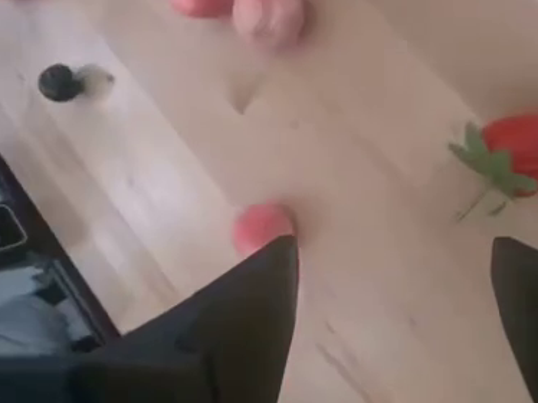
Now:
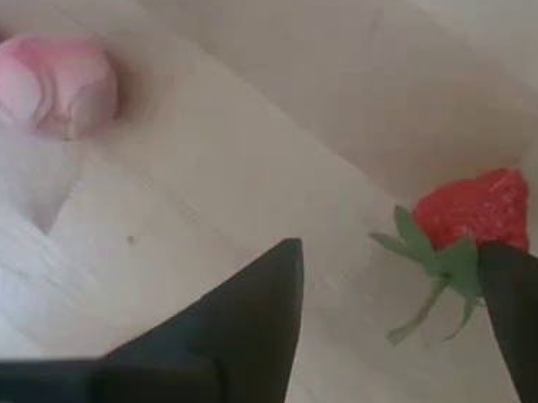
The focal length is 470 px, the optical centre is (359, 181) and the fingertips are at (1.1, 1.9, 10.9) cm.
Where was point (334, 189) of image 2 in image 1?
[432, 105]
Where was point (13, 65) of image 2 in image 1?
out of view
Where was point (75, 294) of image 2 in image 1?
[251, 158]
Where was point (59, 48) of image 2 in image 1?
out of view
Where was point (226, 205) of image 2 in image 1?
[359, 109]
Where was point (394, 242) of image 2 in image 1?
[462, 151]
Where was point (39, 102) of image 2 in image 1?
[259, 20]
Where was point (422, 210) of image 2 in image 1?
[487, 131]
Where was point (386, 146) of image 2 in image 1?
[473, 78]
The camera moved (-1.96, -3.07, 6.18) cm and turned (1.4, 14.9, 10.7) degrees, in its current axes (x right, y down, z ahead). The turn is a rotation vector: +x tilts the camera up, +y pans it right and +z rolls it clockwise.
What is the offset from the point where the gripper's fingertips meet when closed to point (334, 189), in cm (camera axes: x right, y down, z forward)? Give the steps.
In image 1: (432, 105)
Lens distortion: small
With the camera's turn undone = (432, 105) rotated by (-1.4, -14.9, -10.7) degrees = (295, 116)
Parallax in y = 116 - 189 = -73 px
Pixels from centre = 116 - 181 = -65 px
Depth = (focal length * move down - pixels from centre * move ahead) / parallax = (470 * (-3.07) - (-65) * 6.18) / (-73) = (-1442.9 - (-401.7)) / (-73) = -1041.2 / (-73) = 14.3 cm
Right of the camera = (x - centre x) * depth / focal length = (334 - 359) * 14.3 / 470 = -0.8 cm
Down from the camera = (y - centre y) * depth / focal length = (189 - 181) * 14.3 / 470 = 0.2 cm
From the fingertips = (right, down, depth) - fingertips = (-0.8, 0.2, 14.3) - (1.1, 1.9, 10.9) = (-1.9, -1.7, 3.4) cm
Would closing now pinch that exact spot? no
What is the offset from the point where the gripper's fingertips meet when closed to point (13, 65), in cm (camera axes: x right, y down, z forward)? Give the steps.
In image 1: out of view, so can't triangulate
Depth: about 12.8 cm
Right of the camera: about -9.6 cm
Down from the camera: about -3.2 cm
From the fingertips = (right, down, depth) - fingertips = (-9.6, -3.2, 12.8) - (1.1, 1.9, 10.9) = (-10.7, -5.1, 1.9) cm
Would closing now pinch that exact spot? no
